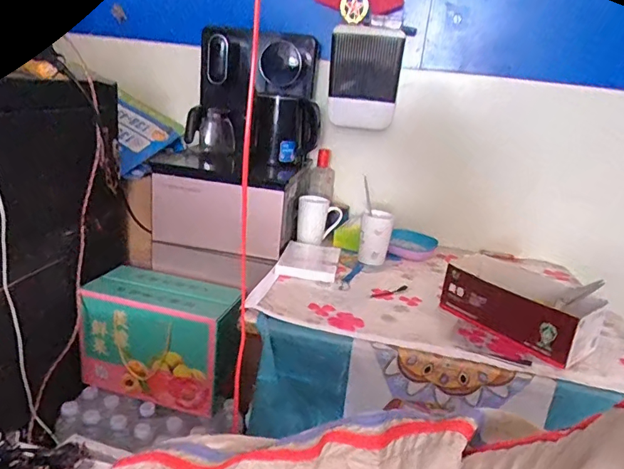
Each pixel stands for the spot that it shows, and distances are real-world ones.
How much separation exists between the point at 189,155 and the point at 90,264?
0.39 metres

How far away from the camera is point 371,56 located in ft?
3.38

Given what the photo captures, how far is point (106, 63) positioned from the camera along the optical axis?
1226mm

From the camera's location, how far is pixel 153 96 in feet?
4.08

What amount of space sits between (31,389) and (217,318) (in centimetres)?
37.7

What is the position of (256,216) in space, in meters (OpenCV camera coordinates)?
(-0.120, -0.040, 1.027)

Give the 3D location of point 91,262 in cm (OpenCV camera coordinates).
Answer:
(-47.7, 6.0, 103.0)

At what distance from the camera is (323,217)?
117.8 cm

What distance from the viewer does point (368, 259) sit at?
1.11m

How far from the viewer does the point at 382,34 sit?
3.300 ft

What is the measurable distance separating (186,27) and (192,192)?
45.6cm

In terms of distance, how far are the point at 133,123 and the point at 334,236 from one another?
590 millimetres

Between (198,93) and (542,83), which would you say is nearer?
(542,83)

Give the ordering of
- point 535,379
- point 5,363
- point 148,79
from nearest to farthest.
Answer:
1. point 535,379
2. point 5,363
3. point 148,79

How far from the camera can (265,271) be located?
3.489ft

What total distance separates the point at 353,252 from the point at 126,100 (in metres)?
0.71

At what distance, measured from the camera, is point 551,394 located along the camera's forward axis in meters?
0.74

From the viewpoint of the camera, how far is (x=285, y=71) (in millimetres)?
1185

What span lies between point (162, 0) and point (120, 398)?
3.135 feet

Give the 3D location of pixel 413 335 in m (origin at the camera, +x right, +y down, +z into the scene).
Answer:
(0.176, 0.176, 0.827)

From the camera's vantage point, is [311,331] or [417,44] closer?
[311,331]

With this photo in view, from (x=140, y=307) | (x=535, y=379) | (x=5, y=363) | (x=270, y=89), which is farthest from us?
(x=270, y=89)

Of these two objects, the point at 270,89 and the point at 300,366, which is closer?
the point at 300,366
